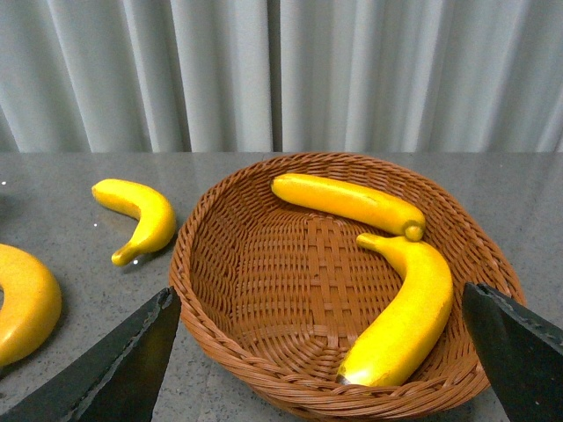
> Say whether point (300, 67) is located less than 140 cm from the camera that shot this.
Yes.
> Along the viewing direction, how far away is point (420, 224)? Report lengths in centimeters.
Around 33.7 cm.
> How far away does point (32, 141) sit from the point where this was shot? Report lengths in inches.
Around 26.7 in.
